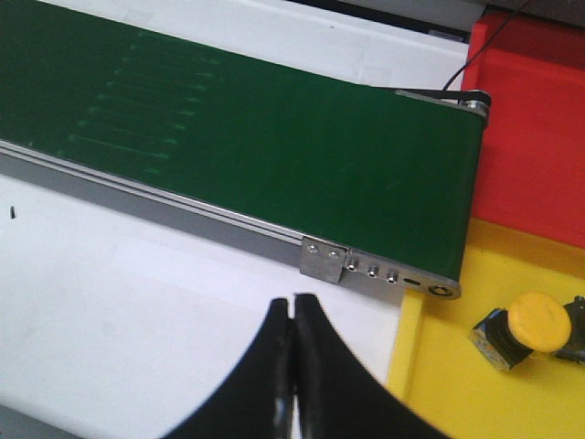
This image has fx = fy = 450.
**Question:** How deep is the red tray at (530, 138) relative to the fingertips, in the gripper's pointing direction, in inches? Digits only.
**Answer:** 13.8

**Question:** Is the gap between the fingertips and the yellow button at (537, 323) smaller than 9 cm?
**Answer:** No

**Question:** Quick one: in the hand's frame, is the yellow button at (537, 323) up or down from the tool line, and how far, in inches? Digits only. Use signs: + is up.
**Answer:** -3.8

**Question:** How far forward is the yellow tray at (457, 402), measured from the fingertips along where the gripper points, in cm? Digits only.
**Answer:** 16.6

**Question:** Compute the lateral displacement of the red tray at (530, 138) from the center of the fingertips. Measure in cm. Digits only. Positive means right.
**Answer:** +23.3

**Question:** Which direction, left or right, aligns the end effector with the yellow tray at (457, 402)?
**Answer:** right

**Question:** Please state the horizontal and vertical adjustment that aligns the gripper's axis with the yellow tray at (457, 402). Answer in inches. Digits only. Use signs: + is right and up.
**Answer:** +4.7, -7.1

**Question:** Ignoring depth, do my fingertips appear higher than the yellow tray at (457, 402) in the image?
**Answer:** Yes

